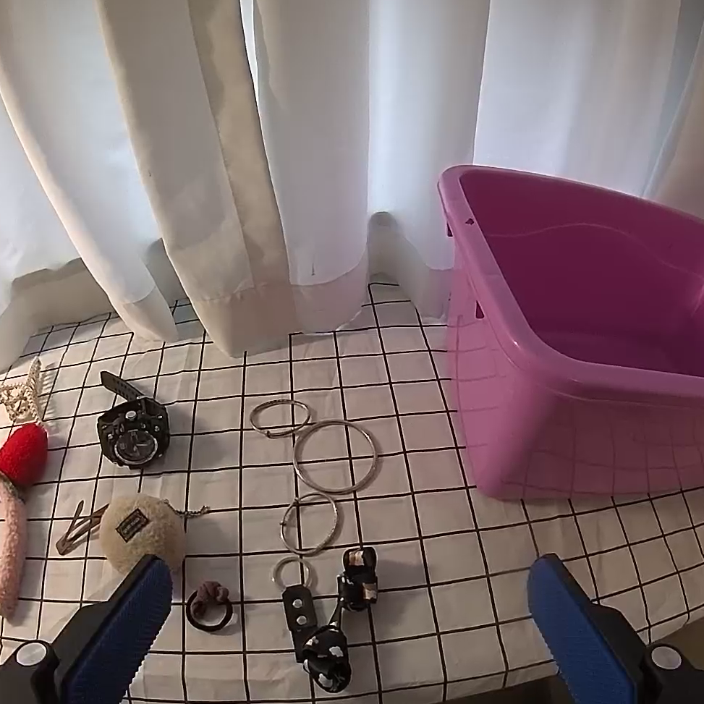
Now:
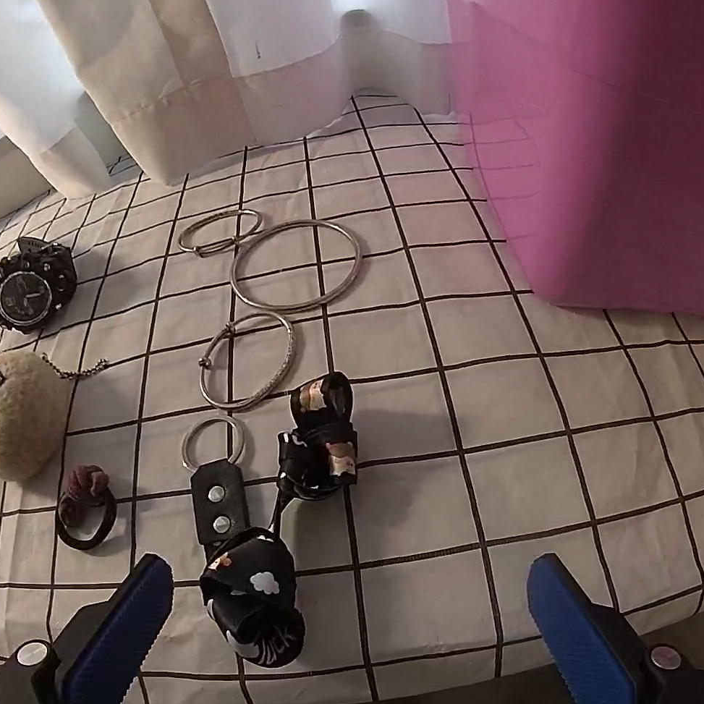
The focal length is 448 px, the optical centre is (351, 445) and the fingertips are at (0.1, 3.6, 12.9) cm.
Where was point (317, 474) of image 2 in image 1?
[357, 598]
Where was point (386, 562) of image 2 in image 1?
[389, 641]
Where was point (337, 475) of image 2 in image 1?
[367, 599]
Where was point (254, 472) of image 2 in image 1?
[317, 592]
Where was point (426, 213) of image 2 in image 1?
[418, 422]
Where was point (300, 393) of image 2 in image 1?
[348, 554]
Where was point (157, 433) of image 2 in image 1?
[254, 563]
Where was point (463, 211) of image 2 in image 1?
[442, 422]
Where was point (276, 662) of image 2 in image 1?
[336, 690]
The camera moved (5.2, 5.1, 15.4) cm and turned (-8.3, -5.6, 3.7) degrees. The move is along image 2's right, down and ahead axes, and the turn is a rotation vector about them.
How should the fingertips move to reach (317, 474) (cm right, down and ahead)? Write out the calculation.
In image 1: (357, 598)
Lens distortion: small
Without the rotation = (357, 598) rotated by (8.3, 5.6, -3.7) degrees = (408, 527)
Shift in x = 408 − 317 = 91 px
Pixels from centre = 408 − 351 = 57 px
Depth = (focal length × move right − pixels from centre × move ahead) ÷ shift = (448 × 5.2 − 57 × 15.4) ÷ 91 = (2329.6 − 877.8) ÷ 91 = 1451.8 ÷ 91 = 16.0 cm
Right of the camera = (x − centre x) × depth ÷ focal length = (317 − 351) × 16.0 ÷ 448 = -1.2 cm
Down from the camera = (y − centre y) × depth ÷ focal length = (474 − 445) × 16.0 ÷ 448 = 1.0 cm
From the fingertips = (right, down, depth) − fingertips = (-1.2, 1.0, 16.0) − (0.1, 3.6, 12.9) = (-1.3, -2.6, 3.1) cm
Would closing now pinch that exact spot? no
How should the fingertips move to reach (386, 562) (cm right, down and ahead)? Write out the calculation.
In image 1: (389, 641)
Lens distortion: too large to triangulate
Estimated depth ≈ 15.8 cm
Right of the camera ≈ 1.3 cm
Down from the camera ≈ 4.3 cm
From the fingertips = (right, down, depth) − fingertips = (1.3, 4.3, 15.8) − (0.1, 3.6, 12.9) = (1.2, 0.7, 2.9) cm
Would closing now pinch that exact spot? no
